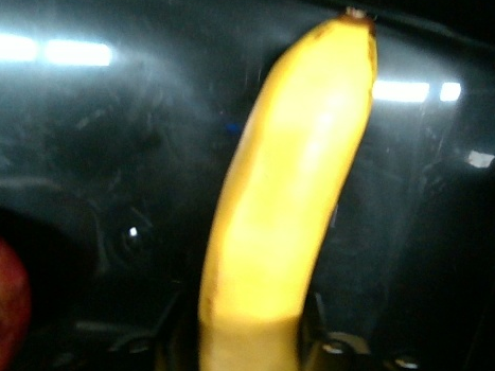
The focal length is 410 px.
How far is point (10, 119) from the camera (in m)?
0.15
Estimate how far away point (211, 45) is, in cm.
15.2
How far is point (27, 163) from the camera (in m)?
0.15
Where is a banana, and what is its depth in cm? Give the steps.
Position in the image: (307, 120)
Endpoints: (218, 200), (326, 229)
Size in the image = sqrt((326 - 218)**2 + (229 - 200)**2) = 112 px
True size ~ 3.5 cm
Distance from the camera = focal length * true size / size in the image = 410 * 3.5 / 112 = 12.8 cm
